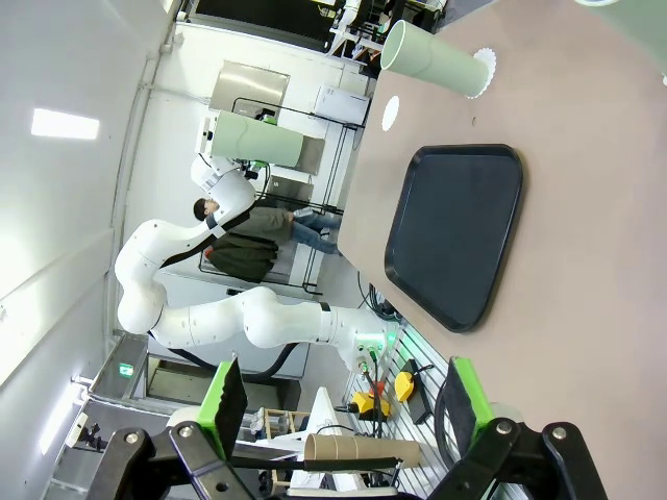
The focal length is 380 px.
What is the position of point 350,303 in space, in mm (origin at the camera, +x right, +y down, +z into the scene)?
(132, 375, 3440)

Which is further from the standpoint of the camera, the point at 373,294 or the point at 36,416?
the point at 36,416

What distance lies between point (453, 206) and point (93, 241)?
3.740 metres

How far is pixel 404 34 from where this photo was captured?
18.39 inches

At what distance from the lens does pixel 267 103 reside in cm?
407.3

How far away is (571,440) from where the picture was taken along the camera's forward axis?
0.084 m

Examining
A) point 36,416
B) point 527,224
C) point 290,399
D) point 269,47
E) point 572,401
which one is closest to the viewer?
point 572,401

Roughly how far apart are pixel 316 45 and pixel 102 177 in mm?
2880

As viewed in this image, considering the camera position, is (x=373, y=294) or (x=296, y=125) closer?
(x=373, y=294)

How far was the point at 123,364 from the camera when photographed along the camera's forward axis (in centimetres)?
427.5

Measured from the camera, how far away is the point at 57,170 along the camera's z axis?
2342 mm

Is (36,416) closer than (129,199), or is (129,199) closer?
(36,416)

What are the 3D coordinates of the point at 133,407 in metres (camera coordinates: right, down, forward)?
(-1.980, 1.423, 3.156)

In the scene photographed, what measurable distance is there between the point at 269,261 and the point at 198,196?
1148mm

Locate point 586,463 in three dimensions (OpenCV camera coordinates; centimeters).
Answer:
(6.6, 5.3, 7.4)

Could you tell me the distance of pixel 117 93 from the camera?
300.5cm

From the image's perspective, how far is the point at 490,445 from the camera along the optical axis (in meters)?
0.087

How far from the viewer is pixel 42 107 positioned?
1.895 meters

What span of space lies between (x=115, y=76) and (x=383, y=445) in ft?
12.209

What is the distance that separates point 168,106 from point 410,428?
14.085 ft

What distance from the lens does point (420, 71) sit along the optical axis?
1.663 feet

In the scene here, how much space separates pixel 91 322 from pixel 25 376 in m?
1.434

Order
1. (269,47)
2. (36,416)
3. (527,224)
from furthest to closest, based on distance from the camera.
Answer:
(269,47) → (36,416) → (527,224)
